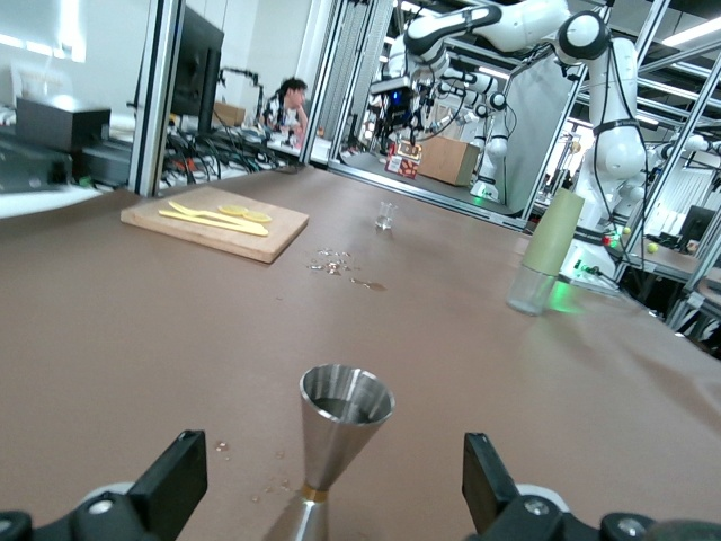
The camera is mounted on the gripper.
Prompt: How far is the spot at 412,464 from where the picture was taken in centimetres? Digits only.
Response: 34.9

Prompt: Would you say the spot at 435,424 sits under 91cm away from the camera?
Response: yes

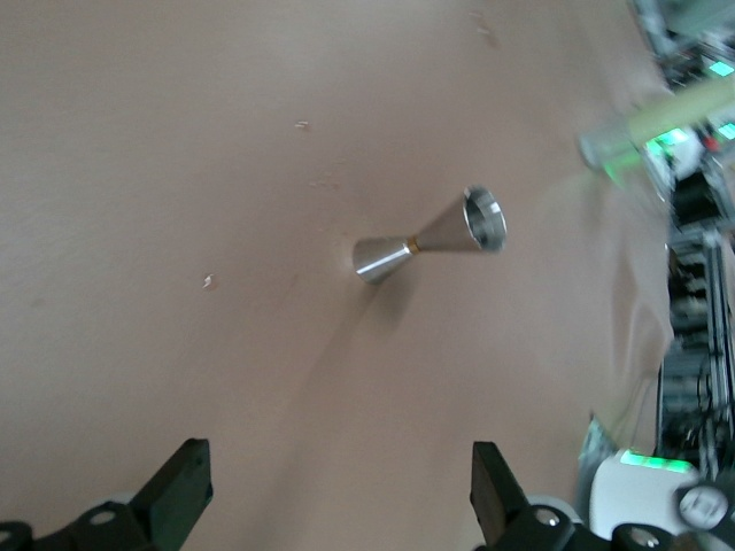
Prompt: How far is the spot at 28,196 from where the picture was taken in centimetres? Digits only.
Response: 22.0

Prompt: Would you say the spot at 142,54 sits under 17cm away from the camera?
Response: no

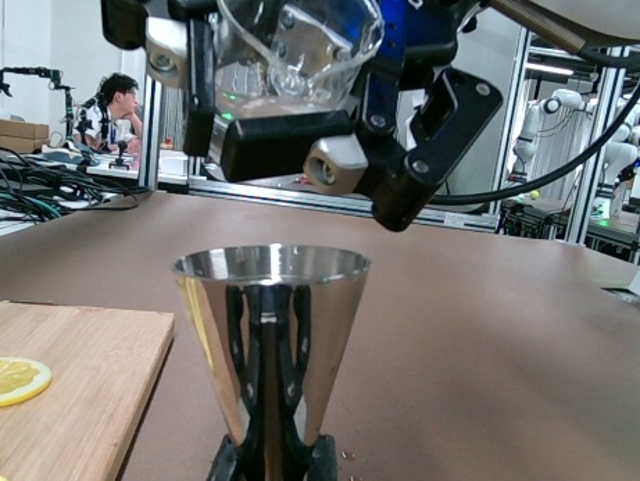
Prompt: How far is the spot at 272,437 from where the picture was taken in centimetres? Digits only.
Response: 11.5

Prompt: Would you say the spot at 413,325 sits under 90cm away from the camera?
Response: yes

